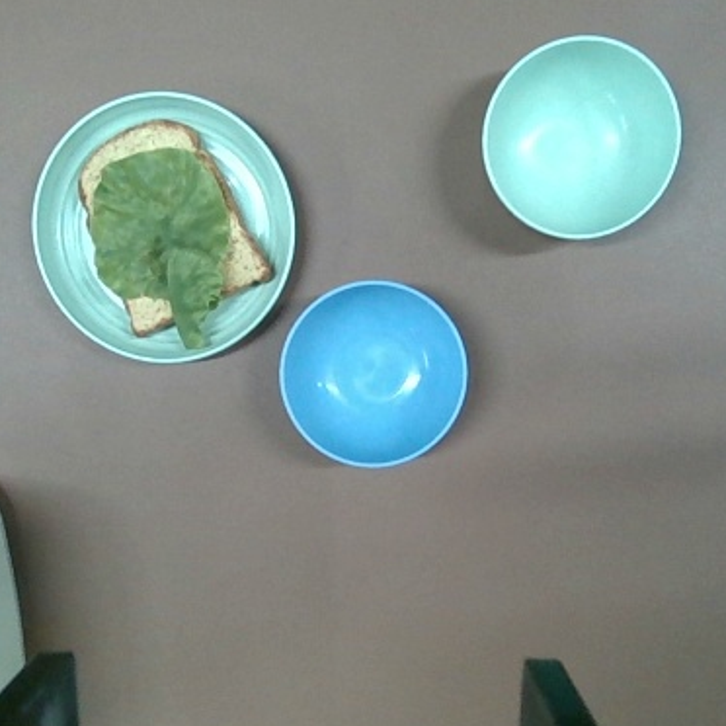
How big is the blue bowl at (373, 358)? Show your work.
Actual size ≈ 13.6 cm
Opposite edges: (280, 374), (467, 374)
Apparent size = 467 − 280 = 187 px
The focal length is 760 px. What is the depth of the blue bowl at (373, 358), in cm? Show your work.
Distance = focal length × actual size ÷ apparent size = 760 × 13.6 ÷ 187 = 55.3 cm
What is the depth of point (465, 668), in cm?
63.4
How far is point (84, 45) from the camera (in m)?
0.57
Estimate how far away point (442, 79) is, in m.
0.57
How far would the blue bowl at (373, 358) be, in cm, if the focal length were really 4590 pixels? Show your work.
Distance = focal length × actual size ÷ apparent size = 4590 × 13.6 ÷ 187 = 333.8 cm
